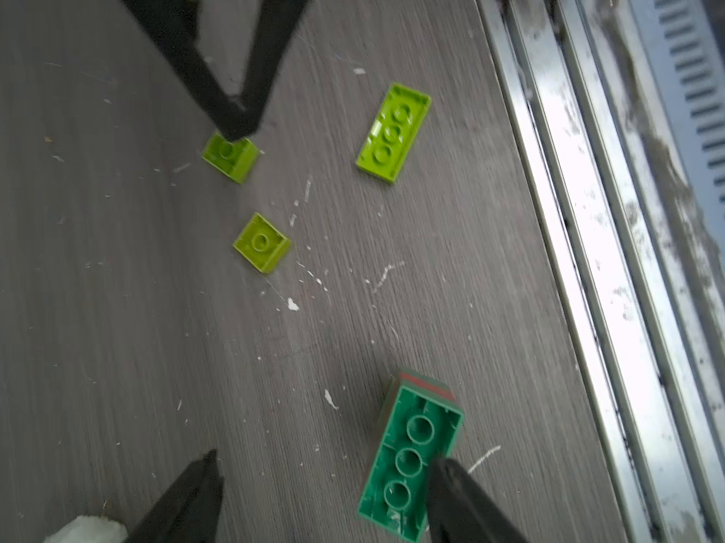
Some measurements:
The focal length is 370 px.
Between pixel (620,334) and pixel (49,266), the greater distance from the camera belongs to pixel (49,266).
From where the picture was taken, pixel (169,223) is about 30.5 cm away.
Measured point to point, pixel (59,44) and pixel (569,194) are 47.3 cm apart.
